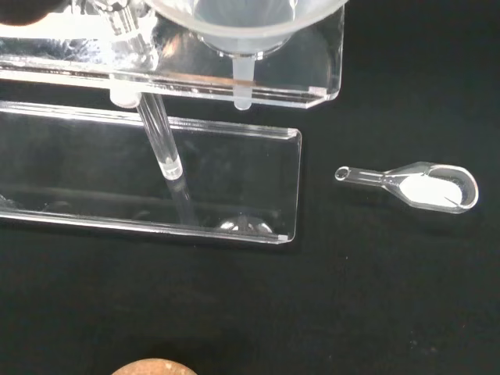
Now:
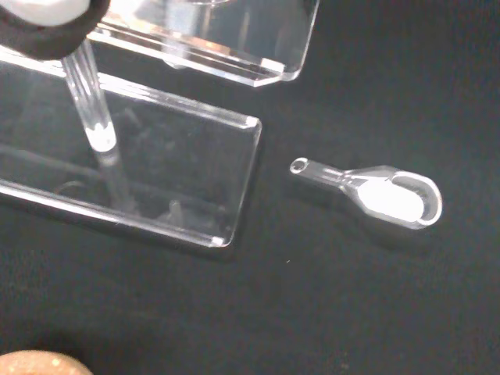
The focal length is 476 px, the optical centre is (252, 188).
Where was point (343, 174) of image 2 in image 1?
[383, 175]
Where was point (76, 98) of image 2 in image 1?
[153, 139]
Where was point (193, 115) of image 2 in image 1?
[241, 136]
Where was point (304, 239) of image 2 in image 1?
[358, 235]
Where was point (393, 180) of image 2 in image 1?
[430, 173]
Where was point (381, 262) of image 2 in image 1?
[431, 246]
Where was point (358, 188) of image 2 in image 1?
[399, 185]
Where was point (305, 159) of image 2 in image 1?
[347, 167]
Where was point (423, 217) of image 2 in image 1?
[462, 202]
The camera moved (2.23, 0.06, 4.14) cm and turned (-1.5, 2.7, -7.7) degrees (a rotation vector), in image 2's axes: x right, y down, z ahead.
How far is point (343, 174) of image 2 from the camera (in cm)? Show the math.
Same point in image 1: (383, 175)
Lens distortion: small
Without the rotation = (383, 175) rotated by (1.5, -2.7, 7.7) degrees = (361, 179)
Shift in x = 361 - 343 = 18 px
Pixels from centre = 361 - 252 = 109 px
Depth = (focal length * move right - pixels from centre * move ahead) / shift = (476 * 2.23 - 109 * 4.14) / 18 = (1061.48 - 451.26) / 18 = 610.22 / 18 = 33.9 cm
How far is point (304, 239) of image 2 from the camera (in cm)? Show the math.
Same point in image 1: (358, 235)
Lens distortion: small
Without the rotation = (358, 235) rotated by (1.5, -2.7, 7.7) degrees = (328, 234)
Shift in x = 328 - 304 = 24 px
Pixels from centre = 328 - 252 = 76 px
Depth = (focal length * move right - pixels from centre * move ahead) / shift = (476 * 2.23 - 76 * 4.14) / 24 = (1061.48 - 314.64) / 24 = 746.84 / 24 = 31.1 cm
